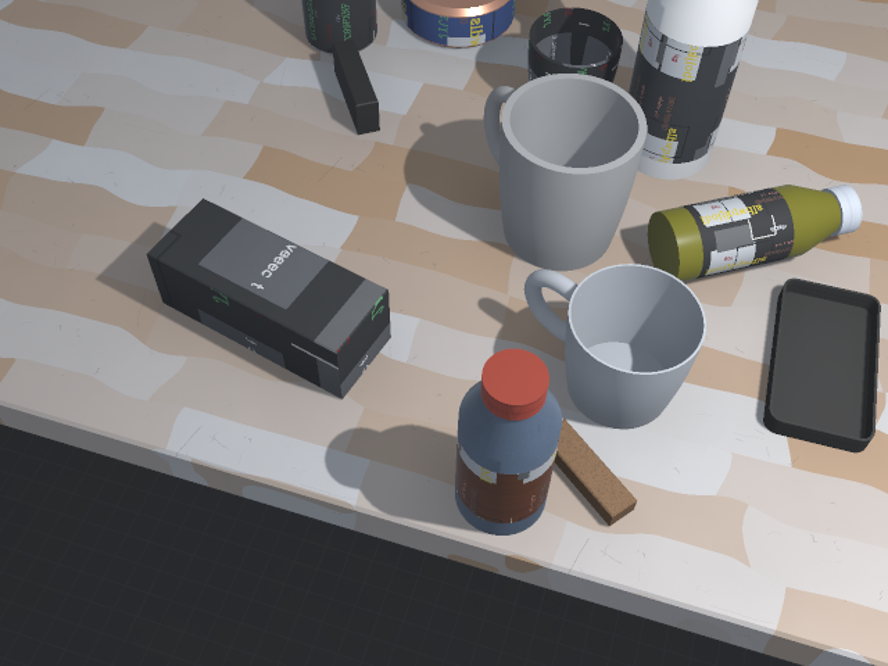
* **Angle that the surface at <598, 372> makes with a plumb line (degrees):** 2
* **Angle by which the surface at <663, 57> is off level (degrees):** 90
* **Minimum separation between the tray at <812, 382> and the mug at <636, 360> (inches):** 2.0
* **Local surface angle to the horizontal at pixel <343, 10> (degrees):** 90
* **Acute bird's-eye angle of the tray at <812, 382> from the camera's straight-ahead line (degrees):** 15
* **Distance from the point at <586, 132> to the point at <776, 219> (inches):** 4.9
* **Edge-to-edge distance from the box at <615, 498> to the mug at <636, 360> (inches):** 0.5
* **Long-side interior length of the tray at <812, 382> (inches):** 4.0
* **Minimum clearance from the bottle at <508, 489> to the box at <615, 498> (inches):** 0.4
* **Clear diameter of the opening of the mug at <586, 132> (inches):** 2.9
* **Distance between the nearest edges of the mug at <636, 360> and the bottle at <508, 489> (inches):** 1.5
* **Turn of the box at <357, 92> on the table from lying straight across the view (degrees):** 73
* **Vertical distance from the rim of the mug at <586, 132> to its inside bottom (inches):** 3.3
